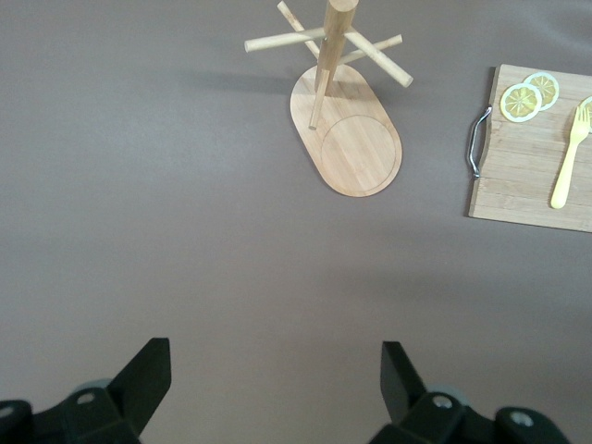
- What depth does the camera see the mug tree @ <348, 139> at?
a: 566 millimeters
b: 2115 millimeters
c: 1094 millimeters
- a
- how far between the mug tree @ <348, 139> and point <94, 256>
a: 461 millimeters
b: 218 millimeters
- a
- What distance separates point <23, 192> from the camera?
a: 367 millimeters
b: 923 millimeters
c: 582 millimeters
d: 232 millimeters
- c
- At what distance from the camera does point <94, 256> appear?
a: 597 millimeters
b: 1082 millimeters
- a
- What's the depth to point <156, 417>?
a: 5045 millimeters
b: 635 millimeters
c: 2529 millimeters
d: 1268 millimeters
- b
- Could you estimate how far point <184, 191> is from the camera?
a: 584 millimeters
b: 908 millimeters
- a
